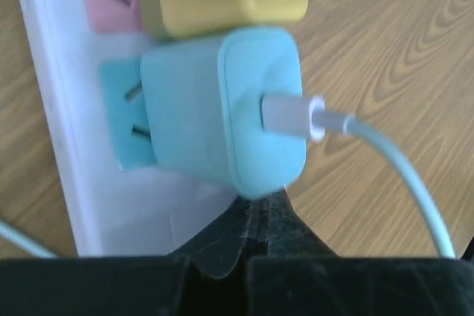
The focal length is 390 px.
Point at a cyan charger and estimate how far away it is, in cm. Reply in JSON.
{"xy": [183, 102], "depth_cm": 10.2}
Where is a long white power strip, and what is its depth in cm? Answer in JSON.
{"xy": [145, 210], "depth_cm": 12.5}
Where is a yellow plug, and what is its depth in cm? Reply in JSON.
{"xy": [208, 1], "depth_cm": 9.1}
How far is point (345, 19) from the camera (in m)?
0.22
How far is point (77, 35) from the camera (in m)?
0.11
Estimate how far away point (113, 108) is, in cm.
11.4
